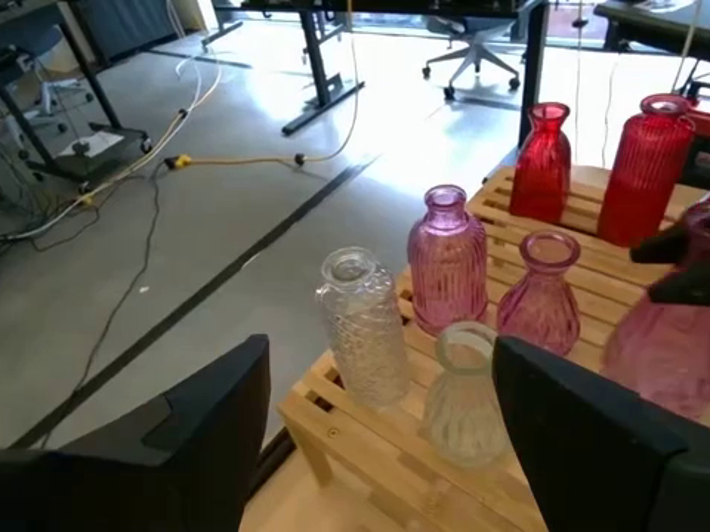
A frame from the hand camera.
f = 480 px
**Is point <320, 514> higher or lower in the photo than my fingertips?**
Lower

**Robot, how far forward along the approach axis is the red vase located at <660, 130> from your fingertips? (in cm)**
~29.3 cm

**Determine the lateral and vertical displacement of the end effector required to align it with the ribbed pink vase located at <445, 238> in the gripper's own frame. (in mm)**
Right by 69 mm; down by 43 mm

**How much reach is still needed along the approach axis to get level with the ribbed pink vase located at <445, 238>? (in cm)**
~24.4 cm

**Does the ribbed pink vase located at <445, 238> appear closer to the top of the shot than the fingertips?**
Yes

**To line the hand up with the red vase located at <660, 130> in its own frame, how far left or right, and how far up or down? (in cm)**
Right by 24.4 cm; up by 3.2 cm

